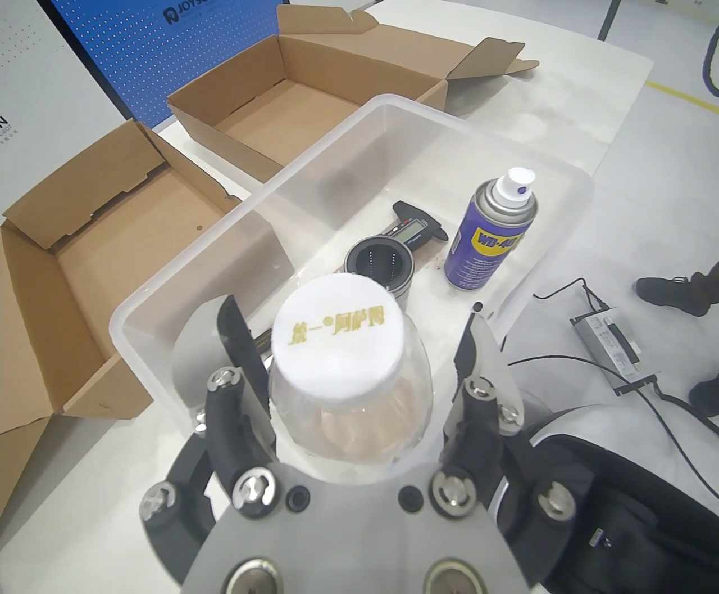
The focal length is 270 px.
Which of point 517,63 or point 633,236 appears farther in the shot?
point 633,236

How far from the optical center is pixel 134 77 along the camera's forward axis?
5.186 feet

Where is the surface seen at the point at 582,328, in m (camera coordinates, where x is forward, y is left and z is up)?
(0.889, -0.787, -0.069)

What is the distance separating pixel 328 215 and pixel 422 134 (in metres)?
0.113

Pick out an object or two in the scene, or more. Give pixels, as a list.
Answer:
- white-capped clear bottle [348, 417]

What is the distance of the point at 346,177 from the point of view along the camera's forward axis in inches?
10.13

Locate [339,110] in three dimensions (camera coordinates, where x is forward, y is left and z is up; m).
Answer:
(0.401, 0.021, 0.303)

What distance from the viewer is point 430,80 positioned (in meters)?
0.309

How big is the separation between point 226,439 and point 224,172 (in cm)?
39.8

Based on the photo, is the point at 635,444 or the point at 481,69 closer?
the point at 481,69

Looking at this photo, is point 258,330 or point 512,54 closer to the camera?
point 258,330

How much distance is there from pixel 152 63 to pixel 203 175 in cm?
228.8

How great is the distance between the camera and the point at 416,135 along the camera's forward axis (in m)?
0.244

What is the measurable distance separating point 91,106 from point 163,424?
7.750ft

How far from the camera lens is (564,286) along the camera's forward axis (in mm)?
992

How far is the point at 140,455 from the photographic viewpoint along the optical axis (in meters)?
0.222

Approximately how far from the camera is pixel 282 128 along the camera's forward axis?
0.397 metres

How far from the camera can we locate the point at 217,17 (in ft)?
5.573
